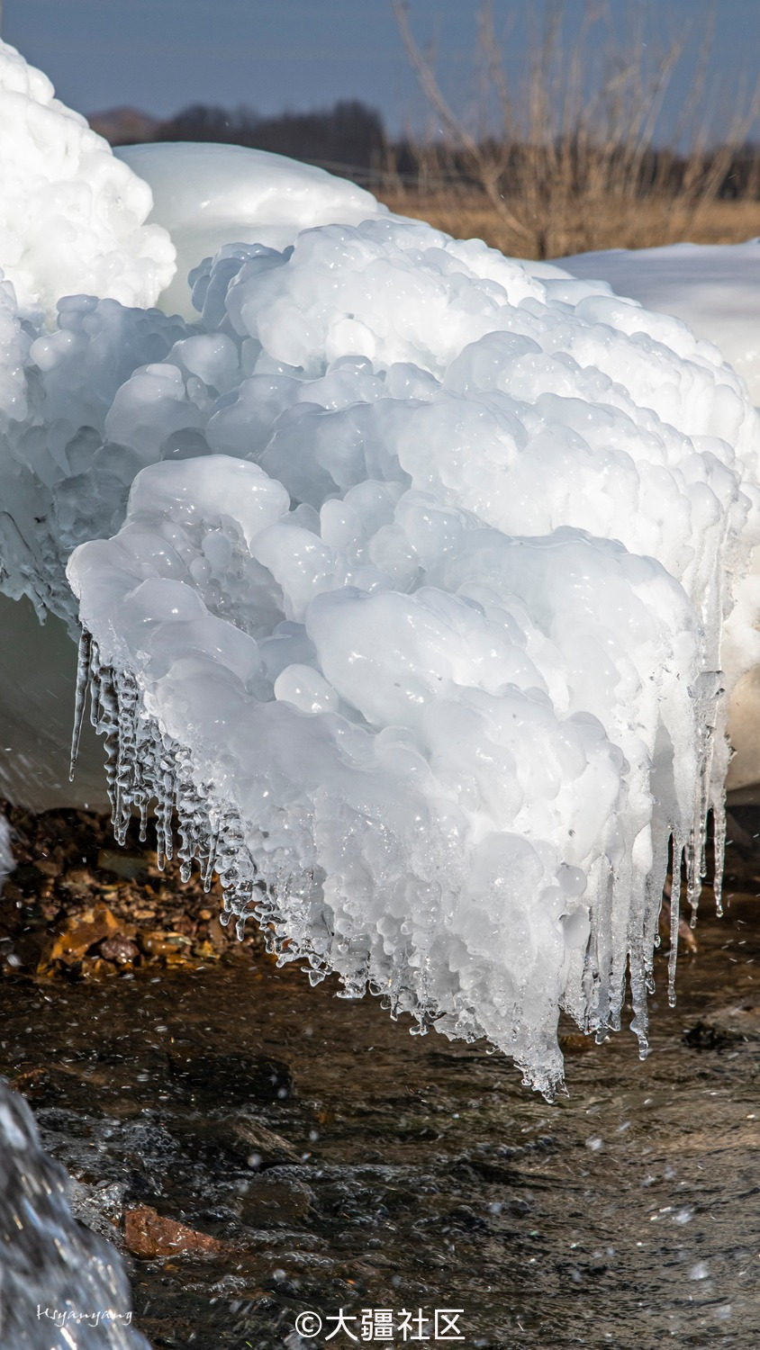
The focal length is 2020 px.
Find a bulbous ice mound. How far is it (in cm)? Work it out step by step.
Position in the image: (237, 202)
Edge pixels: (153, 204), (384, 207)
Apparent size = √((384 - 153)² + (207 - 204)²) = 231 px
True size ≈ 27.3 cm
Depth = focal length × true size / apparent size = 2020 × 27.3 / 231 = 238.7 cm
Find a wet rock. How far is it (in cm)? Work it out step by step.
Position in the image: (232, 1076)
Edge pixels: (170, 1066), (292, 1085)
Apparent size = √((292 - 170)² + (1085 - 1066)²) = 123 px
True size ≈ 14.1 cm
Depth = focal length × true size / apparent size = 2020 × 14.1 / 123 = 231.6 cm
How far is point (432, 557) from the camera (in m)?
1.799
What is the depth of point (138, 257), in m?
2.216
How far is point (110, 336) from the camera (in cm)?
202.6
